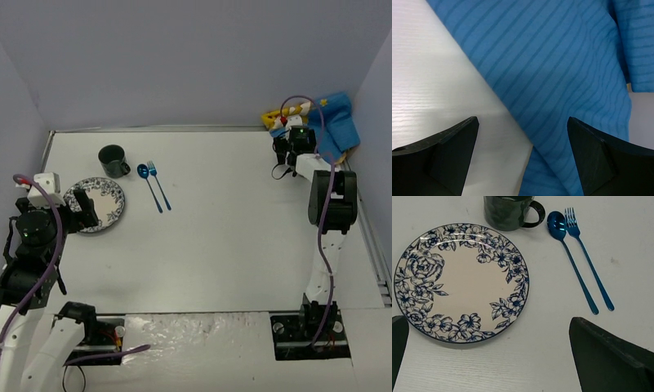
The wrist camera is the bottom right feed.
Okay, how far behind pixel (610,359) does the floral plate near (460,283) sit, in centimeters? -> approx. 34.9 cm
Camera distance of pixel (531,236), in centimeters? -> approx. 51.6 cm
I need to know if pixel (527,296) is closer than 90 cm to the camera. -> yes
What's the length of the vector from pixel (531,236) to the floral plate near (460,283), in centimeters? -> approx. 16.4 cm
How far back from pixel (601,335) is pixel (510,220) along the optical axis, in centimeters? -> approx. 36.6 cm
